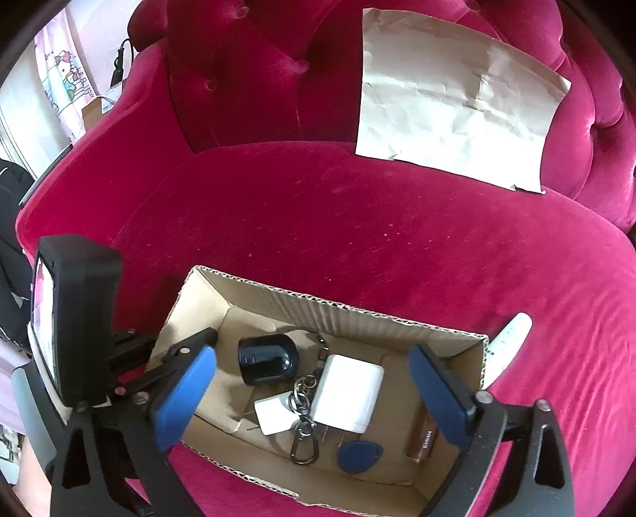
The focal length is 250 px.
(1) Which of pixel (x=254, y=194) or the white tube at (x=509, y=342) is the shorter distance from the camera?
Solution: The white tube at (x=509, y=342) is nearer the lens.
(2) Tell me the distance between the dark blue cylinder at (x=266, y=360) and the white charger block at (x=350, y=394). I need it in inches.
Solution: Just about 2.5 inches.
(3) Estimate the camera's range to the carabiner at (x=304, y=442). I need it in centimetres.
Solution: I'd estimate 15.8 centimetres.
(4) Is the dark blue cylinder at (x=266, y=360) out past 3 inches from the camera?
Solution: yes
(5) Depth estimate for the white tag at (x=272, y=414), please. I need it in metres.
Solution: The white tag at (x=272, y=414) sits about 0.152 metres away.
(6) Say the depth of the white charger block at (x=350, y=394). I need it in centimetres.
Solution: 15.1 centimetres, roughly.
